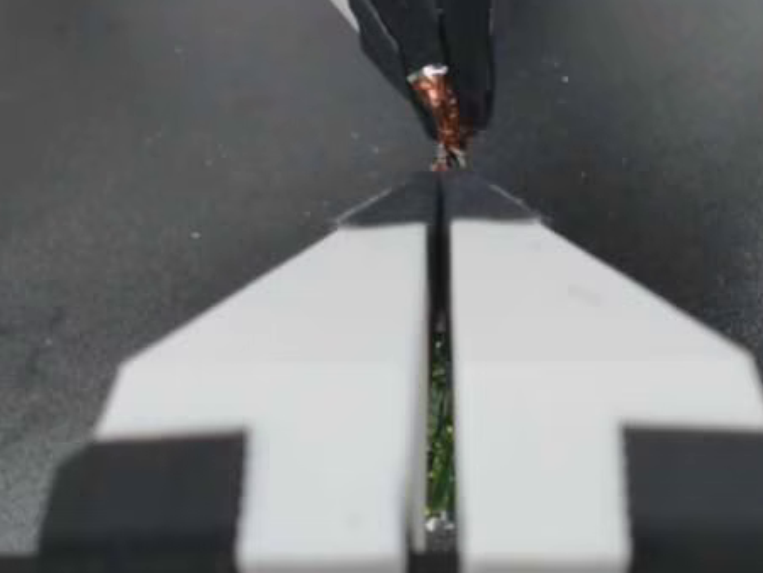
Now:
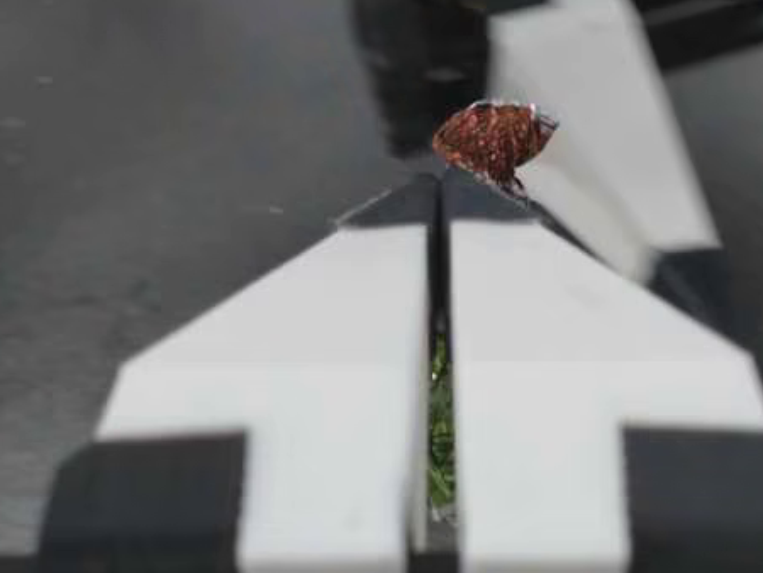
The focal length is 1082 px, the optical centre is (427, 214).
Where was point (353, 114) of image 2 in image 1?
[277, 135]
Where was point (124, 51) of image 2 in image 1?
[41, 68]
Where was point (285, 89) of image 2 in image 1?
[208, 108]
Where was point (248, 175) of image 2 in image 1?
[169, 199]
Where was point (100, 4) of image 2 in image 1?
[17, 17]
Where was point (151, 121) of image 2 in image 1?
[69, 141]
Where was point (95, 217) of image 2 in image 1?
[11, 243]
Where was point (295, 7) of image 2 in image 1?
[218, 23]
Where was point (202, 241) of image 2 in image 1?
[122, 268]
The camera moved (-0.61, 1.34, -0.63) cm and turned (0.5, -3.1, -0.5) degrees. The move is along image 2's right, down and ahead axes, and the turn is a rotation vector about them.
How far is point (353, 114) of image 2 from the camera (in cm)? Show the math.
In image 1: (277, 135)
Lens distortion: small
With the camera's turn undone = (277, 135) rotated by (-0.5, 3.1, 0.5) degrees = (337, 144)
Shift in y = 144 - 114 = 30 px
Pixels from centre = 144 - 214 = -70 px
Depth = (focal length * move down - pixels from centre * move ahead) / shift = (1082 * 1.34 - (-70) * (-0.63)) / 30 = (1449.88 - 44.1) / 30 = 1405.78 / 30 = 46.9 cm
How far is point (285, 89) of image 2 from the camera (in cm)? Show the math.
In image 1: (208, 108)
Lens distortion: small
With the camera's turn undone = (208, 108) rotated by (-0.5, 3.1, 0.5) degrees = (269, 117)
Shift in y = 117 - 89 = 28 px
Pixels from centre = 117 - 214 = -97 px
Depth = (focal length * move down - pixels from centre * move ahead) / shift = (1082 * 1.34 - (-97) * (-0.63)) / 28 = (1449.88 - 61.11) / 28 = 1388.77 / 28 = 49.6 cm
